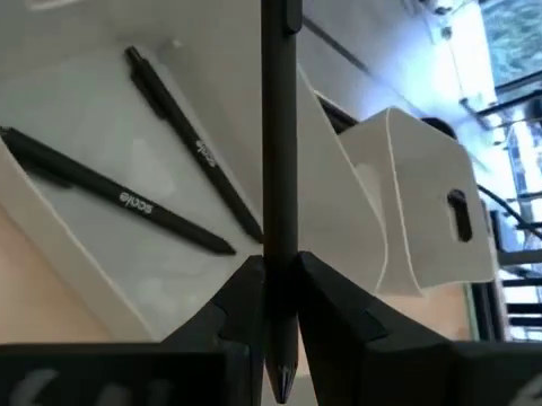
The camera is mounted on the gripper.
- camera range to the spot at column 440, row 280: 0.380 meters
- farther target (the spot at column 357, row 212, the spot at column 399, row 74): The spot at column 399, row 74
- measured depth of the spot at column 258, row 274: 0.089 meters
